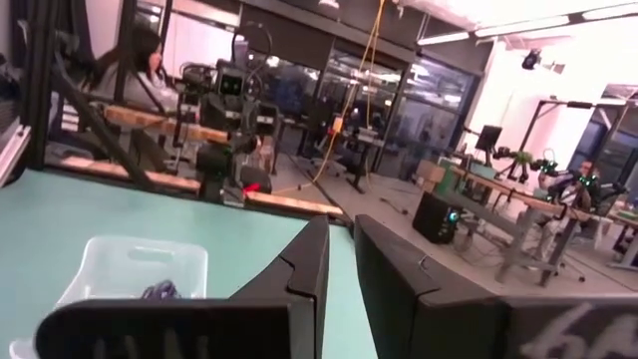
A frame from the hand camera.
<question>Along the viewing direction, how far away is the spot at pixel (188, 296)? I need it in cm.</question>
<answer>43.3 cm.</answer>
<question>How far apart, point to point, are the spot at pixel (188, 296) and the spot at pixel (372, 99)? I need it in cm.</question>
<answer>488.5 cm.</answer>
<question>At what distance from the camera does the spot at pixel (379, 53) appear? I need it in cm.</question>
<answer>489.9 cm.</answer>
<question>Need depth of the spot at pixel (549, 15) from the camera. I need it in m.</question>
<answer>2.868 m.</answer>
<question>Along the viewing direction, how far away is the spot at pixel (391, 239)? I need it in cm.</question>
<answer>8.3 cm.</answer>
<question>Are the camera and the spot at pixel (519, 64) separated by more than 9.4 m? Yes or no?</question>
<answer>No.</answer>
